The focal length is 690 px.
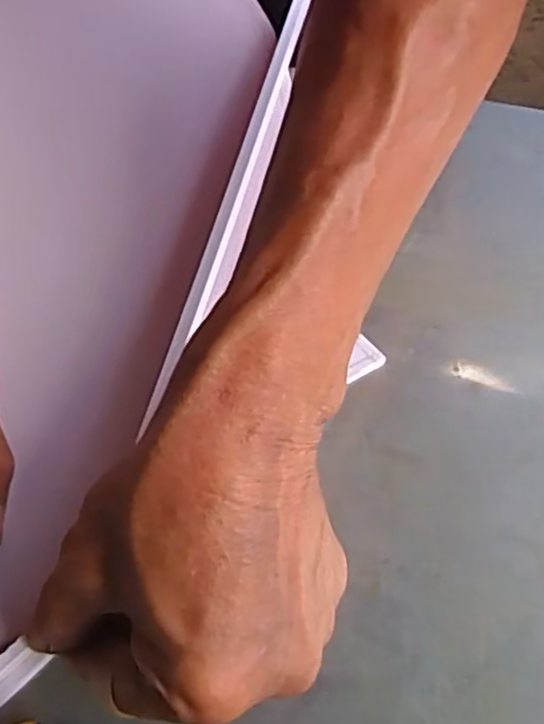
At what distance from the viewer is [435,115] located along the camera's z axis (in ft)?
0.722

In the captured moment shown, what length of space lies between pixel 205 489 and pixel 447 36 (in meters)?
0.156

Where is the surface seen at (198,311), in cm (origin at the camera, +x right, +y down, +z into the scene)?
(-3.1, -2.1, 29.7)

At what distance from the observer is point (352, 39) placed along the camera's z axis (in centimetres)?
21.8

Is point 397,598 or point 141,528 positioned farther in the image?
point 397,598

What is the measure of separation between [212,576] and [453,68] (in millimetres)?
170

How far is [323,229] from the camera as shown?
20.1 centimetres

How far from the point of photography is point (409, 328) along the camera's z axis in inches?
11.90

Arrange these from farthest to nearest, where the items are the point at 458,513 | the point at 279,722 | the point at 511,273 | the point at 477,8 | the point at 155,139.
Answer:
the point at 155,139 > the point at 511,273 > the point at 458,513 > the point at 279,722 > the point at 477,8

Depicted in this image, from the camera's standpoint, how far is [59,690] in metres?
0.256

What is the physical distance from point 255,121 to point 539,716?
278 millimetres

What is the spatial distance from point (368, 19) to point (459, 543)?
189 mm

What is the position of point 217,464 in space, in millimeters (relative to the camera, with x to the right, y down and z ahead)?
(-15, 28, 187)

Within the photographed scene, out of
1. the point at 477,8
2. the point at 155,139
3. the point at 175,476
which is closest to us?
the point at 175,476

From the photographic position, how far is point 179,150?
13.55 inches

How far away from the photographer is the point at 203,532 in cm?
18.5

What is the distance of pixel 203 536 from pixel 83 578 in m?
0.046

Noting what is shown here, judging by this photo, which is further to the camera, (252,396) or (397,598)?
(397,598)

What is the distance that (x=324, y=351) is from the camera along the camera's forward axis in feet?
0.683

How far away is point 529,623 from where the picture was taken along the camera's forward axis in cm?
25.0

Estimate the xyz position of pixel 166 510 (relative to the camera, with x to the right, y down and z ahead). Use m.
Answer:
(-0.028, 0.040, 0.186)

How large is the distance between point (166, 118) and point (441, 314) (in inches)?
6.68

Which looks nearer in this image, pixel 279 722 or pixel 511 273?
pixel 279 722
